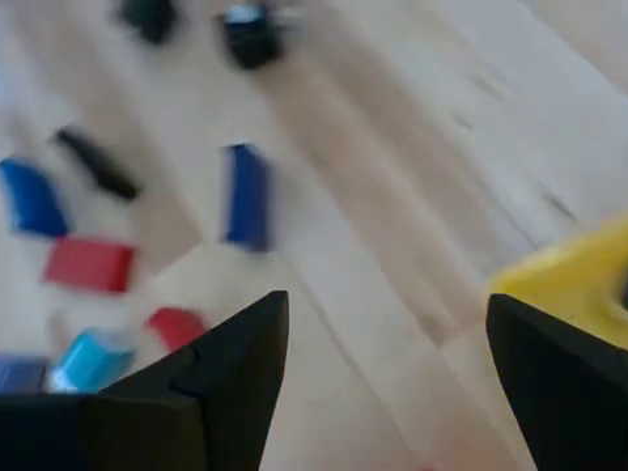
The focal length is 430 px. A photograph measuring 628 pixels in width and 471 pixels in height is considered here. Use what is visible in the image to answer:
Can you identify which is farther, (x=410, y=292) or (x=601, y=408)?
(x=410, y=292)

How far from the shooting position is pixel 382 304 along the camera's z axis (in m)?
0.249

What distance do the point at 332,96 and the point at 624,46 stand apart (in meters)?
0.182

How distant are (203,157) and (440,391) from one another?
0.225 meters

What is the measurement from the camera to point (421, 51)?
0.282m

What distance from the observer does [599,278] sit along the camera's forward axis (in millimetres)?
205

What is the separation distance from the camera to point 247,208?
258mm

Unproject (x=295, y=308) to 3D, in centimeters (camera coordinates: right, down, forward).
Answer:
(-1.1, 4.5, 26.6)

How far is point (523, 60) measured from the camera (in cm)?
25.7

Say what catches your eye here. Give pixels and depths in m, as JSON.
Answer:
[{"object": "blue bar", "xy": [242, 196], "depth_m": 0.258}, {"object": "red block", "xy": [87, 262], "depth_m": 0.306}]

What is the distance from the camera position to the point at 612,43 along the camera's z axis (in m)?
0.241

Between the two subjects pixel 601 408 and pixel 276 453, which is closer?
pixel 601 408

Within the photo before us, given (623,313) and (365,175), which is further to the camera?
(365,175)

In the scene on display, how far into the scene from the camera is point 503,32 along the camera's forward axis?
0.266m

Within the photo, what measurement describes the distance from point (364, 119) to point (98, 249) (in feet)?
0.665

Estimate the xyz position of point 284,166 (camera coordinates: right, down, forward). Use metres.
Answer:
(-0.019, -0.047, 0.294)

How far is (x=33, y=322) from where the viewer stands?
32.9 cm

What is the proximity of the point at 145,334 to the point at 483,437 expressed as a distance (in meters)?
0.221
